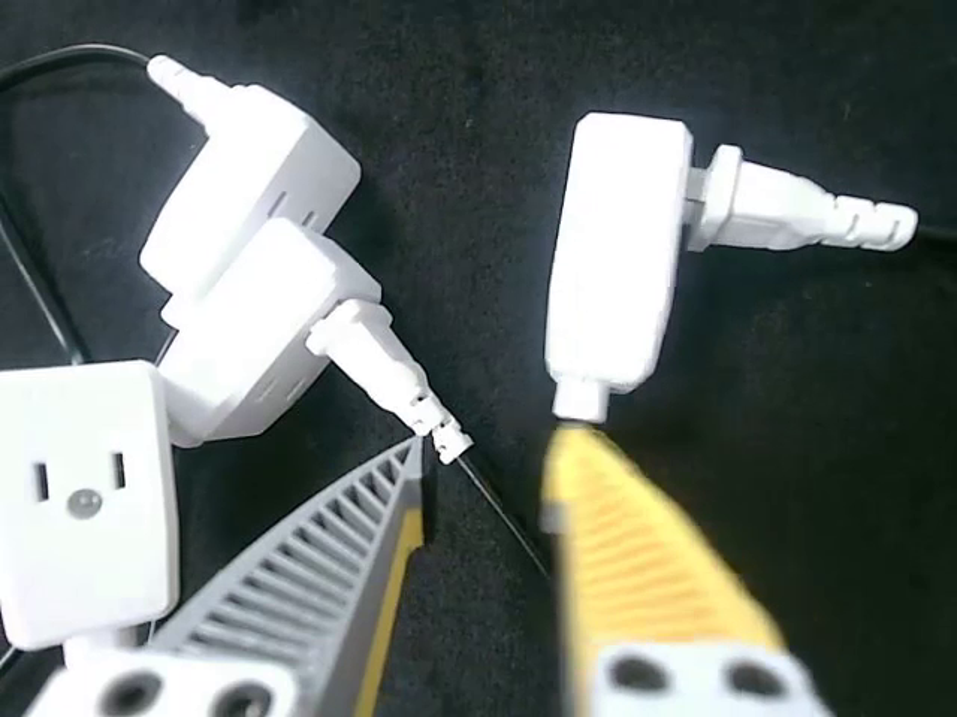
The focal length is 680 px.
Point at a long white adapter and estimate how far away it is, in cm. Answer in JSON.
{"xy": [87, 492], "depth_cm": 12.2}
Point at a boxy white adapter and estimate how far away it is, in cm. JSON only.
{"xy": [633, 187], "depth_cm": 11.8}
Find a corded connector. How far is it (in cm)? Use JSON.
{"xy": [749, 205], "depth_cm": 12.3}
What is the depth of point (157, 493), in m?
0.127
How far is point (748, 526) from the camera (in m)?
0.133
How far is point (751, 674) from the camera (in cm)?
7.3
